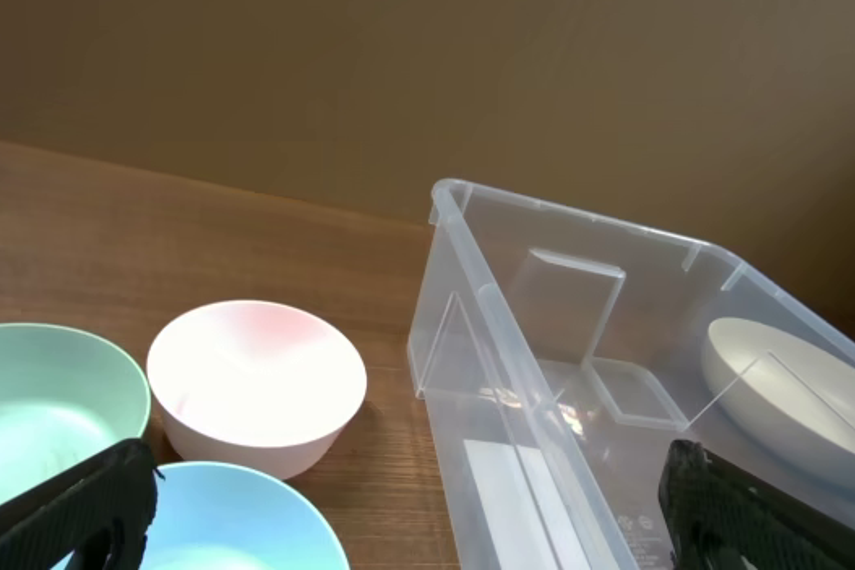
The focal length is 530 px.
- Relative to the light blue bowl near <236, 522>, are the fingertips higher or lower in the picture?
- higher
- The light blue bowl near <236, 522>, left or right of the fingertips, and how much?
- left: 8.0 centimeters
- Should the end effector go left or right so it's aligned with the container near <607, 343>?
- right
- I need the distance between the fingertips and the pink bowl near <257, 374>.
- ~26.9 centimeters
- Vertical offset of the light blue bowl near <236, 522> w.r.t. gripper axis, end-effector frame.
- down: 13.2 centimeters
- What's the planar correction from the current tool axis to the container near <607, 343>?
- right: 18.0 centimeters; down: 19.4 centimeters
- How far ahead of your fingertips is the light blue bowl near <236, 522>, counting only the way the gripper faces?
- ~9.5 centimeters
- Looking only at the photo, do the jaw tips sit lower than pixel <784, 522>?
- no
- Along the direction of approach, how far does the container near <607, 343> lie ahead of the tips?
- ~33.8 centimeters
